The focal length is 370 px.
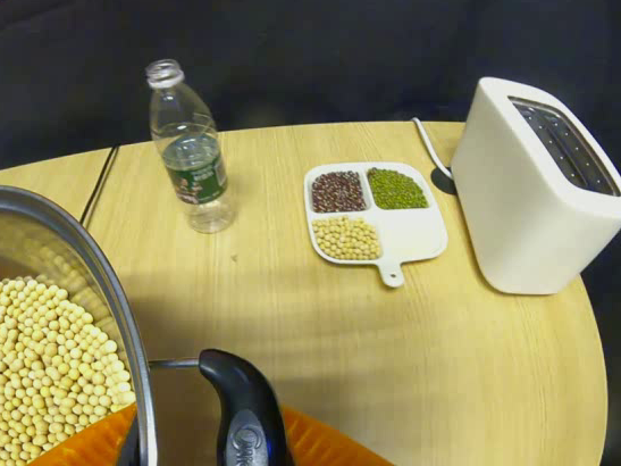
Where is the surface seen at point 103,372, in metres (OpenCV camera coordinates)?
(-0.098, 0.078, 0.152)

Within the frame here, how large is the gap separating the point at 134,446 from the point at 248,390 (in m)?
0.042

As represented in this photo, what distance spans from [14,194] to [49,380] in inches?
4.47

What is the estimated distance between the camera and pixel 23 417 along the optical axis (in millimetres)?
126

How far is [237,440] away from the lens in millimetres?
96

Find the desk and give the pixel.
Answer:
[375,375]

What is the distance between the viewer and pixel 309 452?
9.7 cm

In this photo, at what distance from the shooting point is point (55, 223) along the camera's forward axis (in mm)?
139

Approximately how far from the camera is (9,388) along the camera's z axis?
0.439 ft

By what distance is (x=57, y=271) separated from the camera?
0.552 ft

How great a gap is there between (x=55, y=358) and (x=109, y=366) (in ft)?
0.117

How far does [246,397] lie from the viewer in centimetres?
10.7

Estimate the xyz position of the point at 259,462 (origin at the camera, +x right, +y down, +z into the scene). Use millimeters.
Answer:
(-10, 76, 91)

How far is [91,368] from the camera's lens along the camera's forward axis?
6.01 inches
